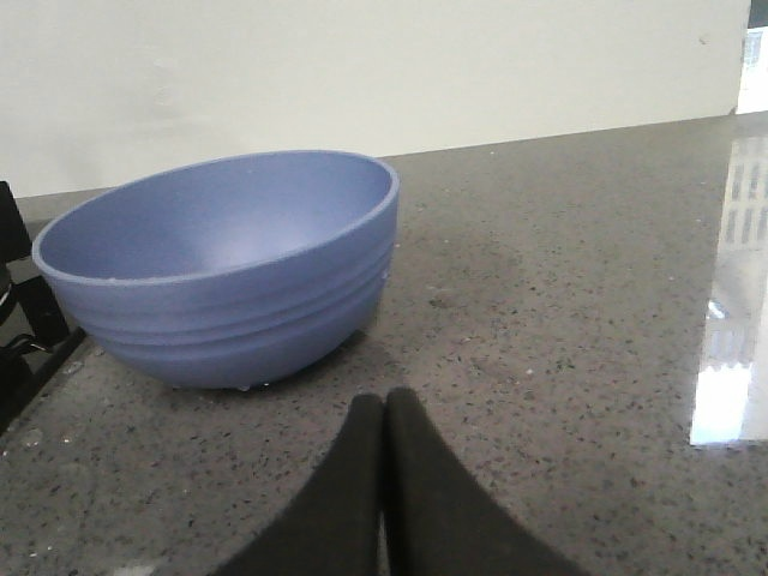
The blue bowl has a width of 4.8 inches.
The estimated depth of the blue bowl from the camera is 7.4 inches.
